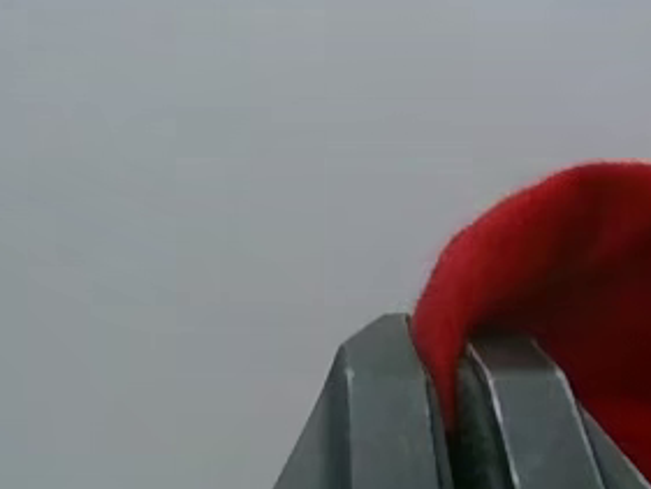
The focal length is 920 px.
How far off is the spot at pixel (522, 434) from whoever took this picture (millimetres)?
71 millimeters.

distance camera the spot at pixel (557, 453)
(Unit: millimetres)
70 millimeters.

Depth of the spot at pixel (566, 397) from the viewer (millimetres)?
75 millimeters.

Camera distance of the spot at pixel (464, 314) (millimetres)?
85 millimeters.

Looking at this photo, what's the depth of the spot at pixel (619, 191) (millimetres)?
90 millimeters.

